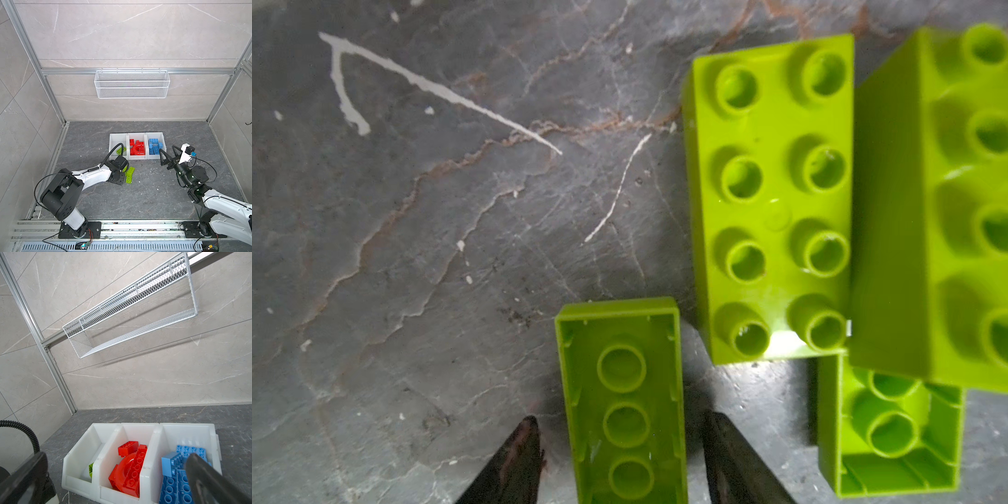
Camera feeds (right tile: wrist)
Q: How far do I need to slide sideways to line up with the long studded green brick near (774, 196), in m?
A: right by 0.033
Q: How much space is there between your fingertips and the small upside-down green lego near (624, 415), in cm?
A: 1.4
